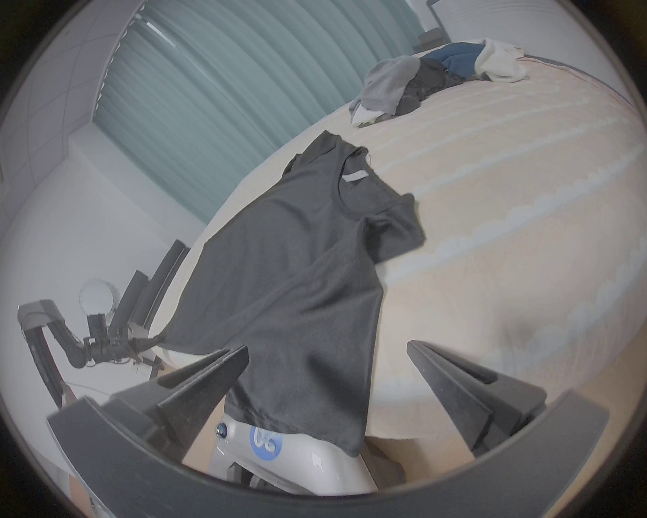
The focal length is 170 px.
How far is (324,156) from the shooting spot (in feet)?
1.200

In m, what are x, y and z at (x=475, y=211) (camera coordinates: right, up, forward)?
(0.115, 0.035, 0.103)

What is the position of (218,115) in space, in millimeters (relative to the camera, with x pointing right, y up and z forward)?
(-1010, 1375, 1234)

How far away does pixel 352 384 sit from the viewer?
0.093 metres

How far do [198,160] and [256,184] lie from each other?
1.668m

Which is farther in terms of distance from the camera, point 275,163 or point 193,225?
point 193,225

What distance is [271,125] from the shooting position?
135.9 centimetres

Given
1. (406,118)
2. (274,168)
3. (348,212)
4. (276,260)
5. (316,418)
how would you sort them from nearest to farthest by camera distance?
1. (316,418)
2. (348,212)
3. (276,260)
4. (406,118)
5. (274,168)

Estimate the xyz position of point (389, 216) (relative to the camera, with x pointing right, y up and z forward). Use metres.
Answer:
(0.056, 0.036, 0.140)

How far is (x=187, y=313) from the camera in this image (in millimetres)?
337

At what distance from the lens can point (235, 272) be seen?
0.945 ft

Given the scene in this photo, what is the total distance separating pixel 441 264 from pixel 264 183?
0.645 metres

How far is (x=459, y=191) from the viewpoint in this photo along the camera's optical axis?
12.1 cm

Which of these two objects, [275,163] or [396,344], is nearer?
[396,344]

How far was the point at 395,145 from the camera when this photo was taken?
22.7 centimetres

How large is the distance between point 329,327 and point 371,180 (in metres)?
0.175

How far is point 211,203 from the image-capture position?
2.119m

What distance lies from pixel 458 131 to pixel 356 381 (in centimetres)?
30.0

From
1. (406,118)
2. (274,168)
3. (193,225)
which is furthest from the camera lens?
(193,225)

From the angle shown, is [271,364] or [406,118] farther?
[406,118]

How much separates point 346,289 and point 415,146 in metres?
0.216

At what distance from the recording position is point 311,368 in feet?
0.363

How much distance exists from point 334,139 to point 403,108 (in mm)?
177
